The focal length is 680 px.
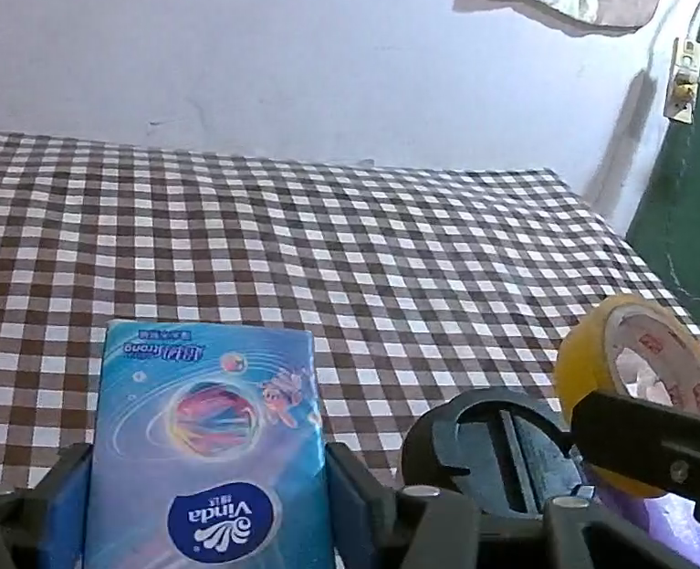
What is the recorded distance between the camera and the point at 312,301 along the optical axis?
481 millimetres

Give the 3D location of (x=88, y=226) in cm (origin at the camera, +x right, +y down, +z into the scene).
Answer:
(-20.0, -4.5, 48.9)

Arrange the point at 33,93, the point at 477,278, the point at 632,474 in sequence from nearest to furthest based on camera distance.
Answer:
the point at 632,474, the point at 477,278, the point at 33,93

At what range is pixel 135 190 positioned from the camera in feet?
1.805

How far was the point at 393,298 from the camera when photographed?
0.515 meters

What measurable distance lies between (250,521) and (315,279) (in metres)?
0.390

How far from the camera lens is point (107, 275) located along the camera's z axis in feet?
1.469

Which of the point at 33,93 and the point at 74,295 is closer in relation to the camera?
the point at 74,295

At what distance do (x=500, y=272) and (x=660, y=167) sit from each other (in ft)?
2.601

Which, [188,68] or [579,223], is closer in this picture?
[579,223]

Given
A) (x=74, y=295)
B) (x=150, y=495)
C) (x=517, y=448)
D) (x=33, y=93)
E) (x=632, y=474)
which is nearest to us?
(x=150, y=495)

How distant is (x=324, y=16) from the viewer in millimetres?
1012

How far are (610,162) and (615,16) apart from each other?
0.947 feet

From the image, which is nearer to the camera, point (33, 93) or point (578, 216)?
point (578, 216)

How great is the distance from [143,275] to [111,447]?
0.352 metres

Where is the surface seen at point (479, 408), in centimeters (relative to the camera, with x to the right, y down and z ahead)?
(5.1, 4.7, 25.3)

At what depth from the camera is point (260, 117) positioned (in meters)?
1.087

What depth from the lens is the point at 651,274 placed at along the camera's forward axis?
0.659 metres

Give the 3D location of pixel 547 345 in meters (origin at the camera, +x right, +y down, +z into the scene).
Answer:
(0.157, 0.047, 0.517)

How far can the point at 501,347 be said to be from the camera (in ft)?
1.631

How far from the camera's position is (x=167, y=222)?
520 mm

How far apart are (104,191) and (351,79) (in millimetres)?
639

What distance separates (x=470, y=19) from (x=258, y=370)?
1.040 m
